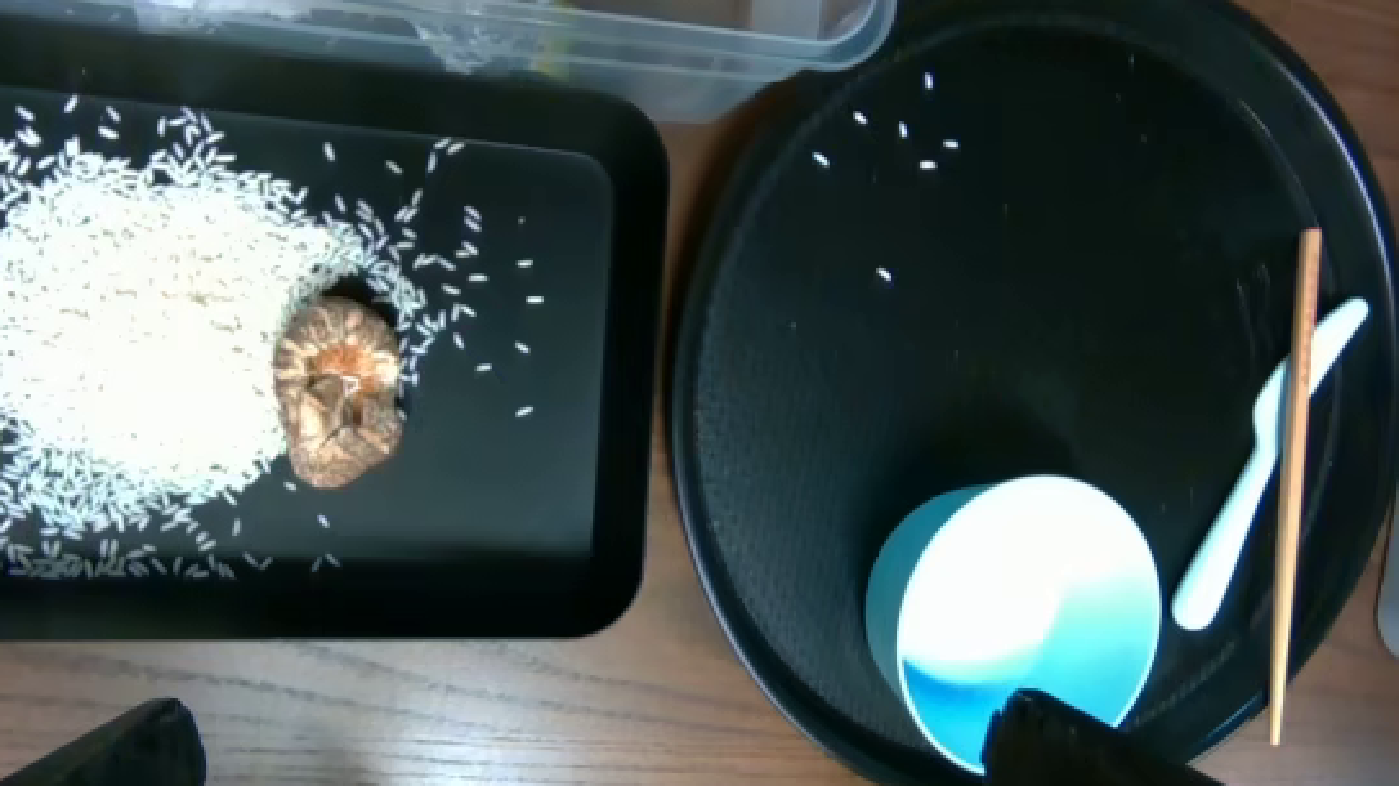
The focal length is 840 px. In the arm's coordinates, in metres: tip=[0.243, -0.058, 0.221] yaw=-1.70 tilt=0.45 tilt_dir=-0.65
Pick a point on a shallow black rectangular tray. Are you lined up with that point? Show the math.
Shallow black rectangular tray: at (490, 532)
Spot straight below the gripper: (453, 492)
Gap right in the picture ≈ 0.014 m
Gap up in the picture ≈ -0.016 m
Picture right, in the arm's axes = (cos(yaw), sin(yaw)) = (cos(-1.70), sin(-1.70)) = (-0.129, -0.992)
Picture up, in the arm's axes = (-sin(yaw), cos(yaw)) = (0.992, -0.129)
Move = gap right × picture right + gap up × picture up = 0.014 × (-0.129, -0.992) + (-0.016) × (0.992, -0.129) = (-0.018, -0.012) m
New position = tip + move = (0.243, -0.058) + (-0.018, -0.012) = (0.225, -0.070) m
Distance to move = √((-0.018)² + (-0.012)²) = 0.022 m
Lined up (within 0.02 m)? 0.022 ≥ 0.02, so no
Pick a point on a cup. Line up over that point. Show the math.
Cup: at (1011, 594)
Spot straight below the gripper: (453, 492)
Gap right in the picture ≈ 0.237 m
Gap up in the picture ≈ -0.049 m
Picture right, in the arm's axes = (cos(yaw), sin(yaw)) = (cos(-1.70), sin(-1.70)) = (-0.129, -0.992)
Picture up, in the arm's axes = (-sin(yaw), cos(yaw)) = (0.992, -0.129)
Move = gap right × picture right + gap up × picture up = 0.237 × (-0.129, -0.992) + (-0.049) × (0.992, -0.129) = (-0.079, -0.229) m
New position = tip + move = (0.243, -0.058) + (-0.079, -0.229) = (0.164, -0.287) m
Distance to move = √((-0.079)² + (-0.229)²) = 0.242 m
Lined up before moving (within 0.02 m)? 0.242 ≥ 0.02, so no
